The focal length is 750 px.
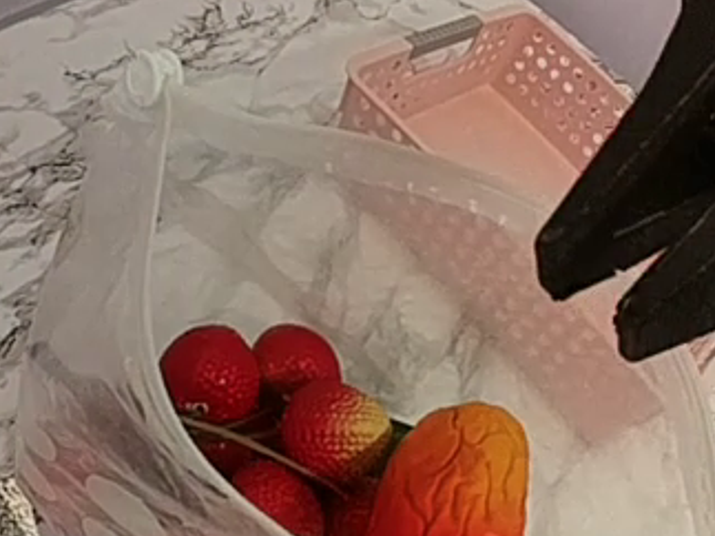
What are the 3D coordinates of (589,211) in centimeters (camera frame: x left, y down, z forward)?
(-3.6, -0.9, 11.2)

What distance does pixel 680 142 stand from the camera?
112mm

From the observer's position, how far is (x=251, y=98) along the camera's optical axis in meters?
0.531

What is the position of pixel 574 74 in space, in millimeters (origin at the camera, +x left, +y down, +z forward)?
(-170, -155, 562)

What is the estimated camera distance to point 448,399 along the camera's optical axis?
439 millimetres

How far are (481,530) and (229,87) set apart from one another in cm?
41.0

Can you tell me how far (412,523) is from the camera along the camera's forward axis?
8.03 inches

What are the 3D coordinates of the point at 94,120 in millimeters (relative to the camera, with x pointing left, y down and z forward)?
(176, -100, 477)

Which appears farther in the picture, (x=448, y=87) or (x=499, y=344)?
(x=448, y=87)

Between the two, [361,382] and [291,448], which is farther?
[361,382]

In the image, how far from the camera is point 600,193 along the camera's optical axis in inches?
4.39

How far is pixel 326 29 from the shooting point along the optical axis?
0.604 m

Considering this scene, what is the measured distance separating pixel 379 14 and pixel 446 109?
123 millimetres

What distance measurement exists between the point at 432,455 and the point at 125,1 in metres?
0.476

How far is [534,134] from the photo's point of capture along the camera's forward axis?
60.5 cm

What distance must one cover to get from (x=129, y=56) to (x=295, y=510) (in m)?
0.400

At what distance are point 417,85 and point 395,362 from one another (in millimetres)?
210

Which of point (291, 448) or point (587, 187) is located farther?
point (291, 448)

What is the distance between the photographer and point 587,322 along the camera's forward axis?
1.310ft

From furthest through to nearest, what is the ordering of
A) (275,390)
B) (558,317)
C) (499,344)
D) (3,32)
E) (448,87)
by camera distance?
1. (448,87)
2. (3,32)
3. (499,344)
4. (558,317)
5. (275,390)

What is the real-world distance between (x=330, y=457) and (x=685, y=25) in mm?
177

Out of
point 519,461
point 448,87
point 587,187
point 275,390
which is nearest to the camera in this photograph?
point 587,187

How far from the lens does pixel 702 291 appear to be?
104mm
